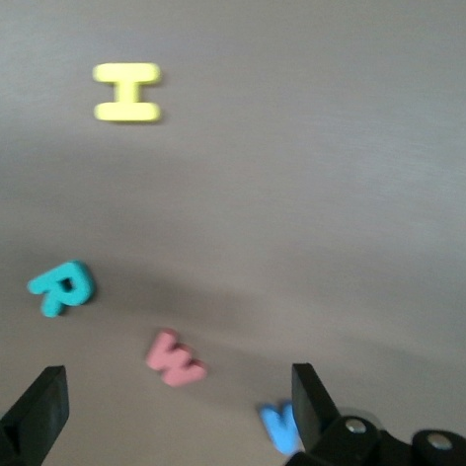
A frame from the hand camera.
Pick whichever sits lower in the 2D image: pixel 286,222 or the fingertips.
the fingertips
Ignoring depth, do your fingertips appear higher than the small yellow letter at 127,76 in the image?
no
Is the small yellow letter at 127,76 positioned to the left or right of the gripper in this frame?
left
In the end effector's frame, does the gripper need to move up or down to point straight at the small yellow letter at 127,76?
up
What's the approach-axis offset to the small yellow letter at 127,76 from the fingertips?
~0.057 meters
